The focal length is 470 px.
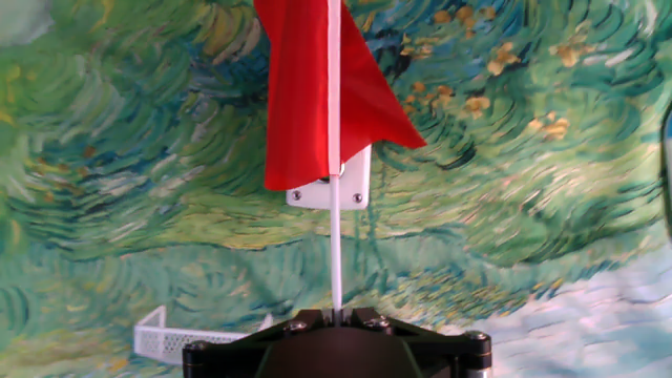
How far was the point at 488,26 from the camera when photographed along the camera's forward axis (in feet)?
1.478

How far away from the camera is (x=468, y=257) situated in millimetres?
473

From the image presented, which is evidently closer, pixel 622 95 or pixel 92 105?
pixel 622 95

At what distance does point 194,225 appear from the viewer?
491 millimetres

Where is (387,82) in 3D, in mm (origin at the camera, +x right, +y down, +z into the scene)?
(47, -110, 463)

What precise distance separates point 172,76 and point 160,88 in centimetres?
1.8

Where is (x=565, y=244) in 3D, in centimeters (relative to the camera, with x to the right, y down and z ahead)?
(21.9, 4.7, 46.4)

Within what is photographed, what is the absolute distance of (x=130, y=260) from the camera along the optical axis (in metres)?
0.499

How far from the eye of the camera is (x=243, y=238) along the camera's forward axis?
19.22 inches

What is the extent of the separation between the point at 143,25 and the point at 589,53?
0.433m

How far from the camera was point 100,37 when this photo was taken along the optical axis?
1.576 ft

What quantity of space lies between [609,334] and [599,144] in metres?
0.188

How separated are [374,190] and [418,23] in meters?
0.166

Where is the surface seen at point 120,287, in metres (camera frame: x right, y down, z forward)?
(-0.232, 0.097, 0.502)

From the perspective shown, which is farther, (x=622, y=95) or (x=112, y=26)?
(x=112, y=26)

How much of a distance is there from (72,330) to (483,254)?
0.439 metres

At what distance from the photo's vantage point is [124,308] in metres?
0.504

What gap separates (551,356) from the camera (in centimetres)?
47.8

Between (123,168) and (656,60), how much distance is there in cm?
52.9

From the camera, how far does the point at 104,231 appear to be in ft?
1.635
